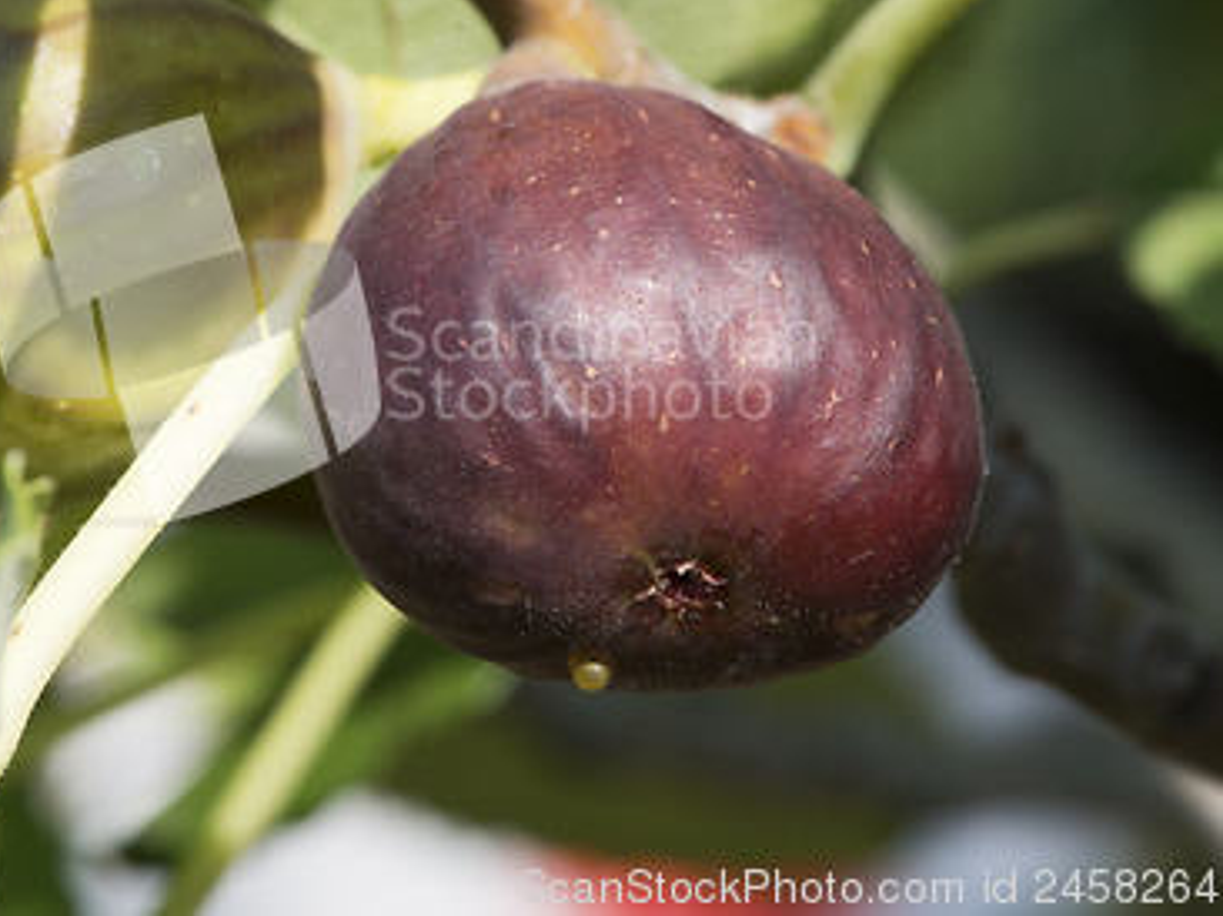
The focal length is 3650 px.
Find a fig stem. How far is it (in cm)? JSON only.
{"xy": [125, 533], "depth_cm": 24.2}
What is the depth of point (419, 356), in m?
0.245
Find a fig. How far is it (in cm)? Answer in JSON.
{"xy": [646, 396], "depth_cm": 24.1}
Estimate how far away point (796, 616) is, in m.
0.249
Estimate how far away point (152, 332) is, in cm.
27.6
